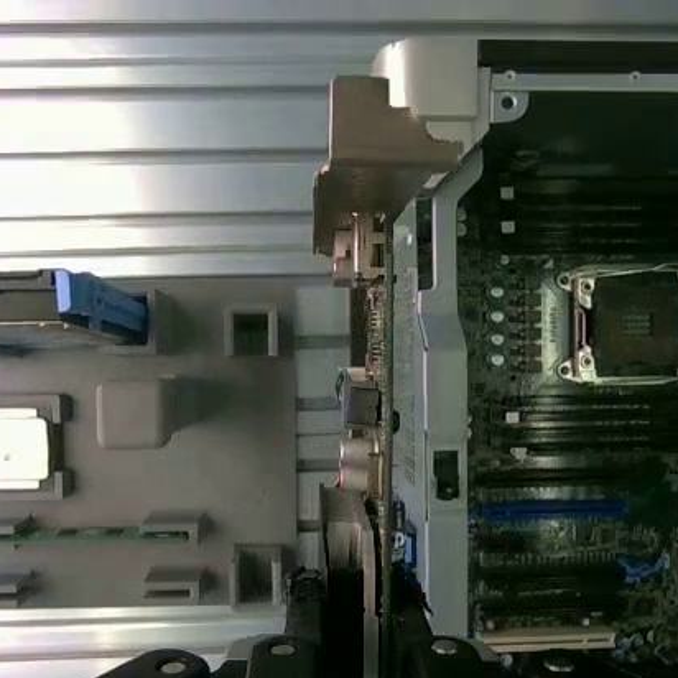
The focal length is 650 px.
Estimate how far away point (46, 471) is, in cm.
39.3
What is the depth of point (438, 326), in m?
0.259
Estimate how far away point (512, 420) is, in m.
0.387
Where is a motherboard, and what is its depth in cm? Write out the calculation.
Pixel: (660, 453)
Edges: (654, 178), (654, 660)
Size in pixels = 660 - 178 = 482 px
Physical size ~ 30.6 cm
Depth = focal length * physical size / size in pixels = 650 * 30.6 / 482 = 41.3 cm
